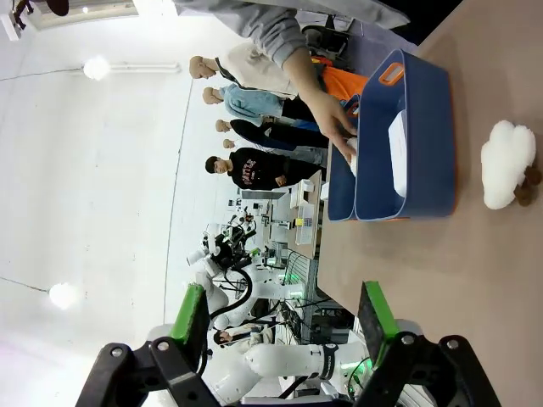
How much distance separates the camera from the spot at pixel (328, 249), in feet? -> 3.5 ft
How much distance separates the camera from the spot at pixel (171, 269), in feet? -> 14.1 ft
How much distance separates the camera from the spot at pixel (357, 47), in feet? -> 10.3 ft
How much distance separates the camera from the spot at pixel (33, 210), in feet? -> 12.4 ft
